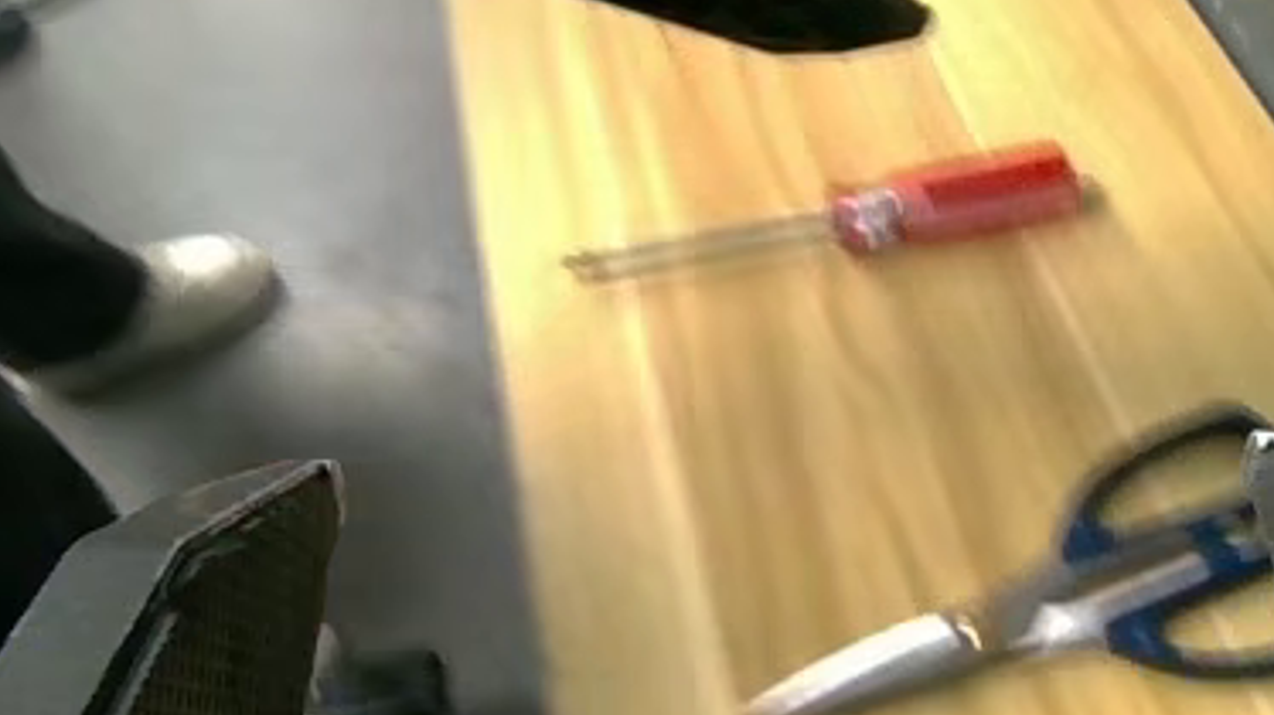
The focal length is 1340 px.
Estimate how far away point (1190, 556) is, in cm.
37.9
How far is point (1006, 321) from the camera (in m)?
0.447
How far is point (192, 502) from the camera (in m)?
0.087
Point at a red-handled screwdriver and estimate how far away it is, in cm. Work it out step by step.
Pixel: (992, 192)
Opposite edges: (572, 269), (1078, 177)
Apparent size = √((1078 - 572)² + (269 - 177)²) = 514 px
Actual size ≈ 18.5 cm
Depth = focal length · actual size / apparent size = 1340 · 18.5 / 514 = 48.2 cm
